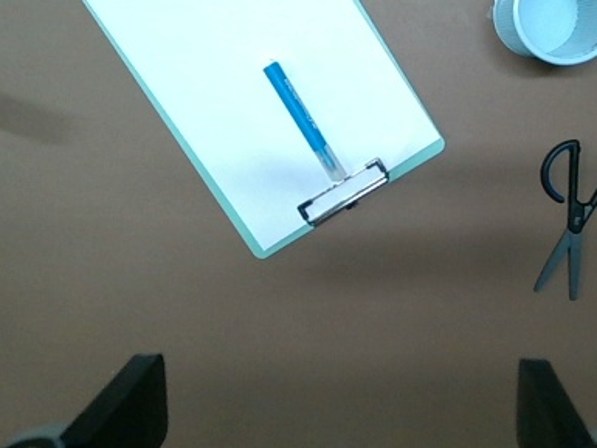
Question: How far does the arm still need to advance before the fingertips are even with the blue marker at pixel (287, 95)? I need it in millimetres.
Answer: The blue marker at pixel (287, 95): 414 mm.

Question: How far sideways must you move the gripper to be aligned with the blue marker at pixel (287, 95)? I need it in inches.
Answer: Roughly 3.1 in to the left for the blue marker at pixel (287, 95).

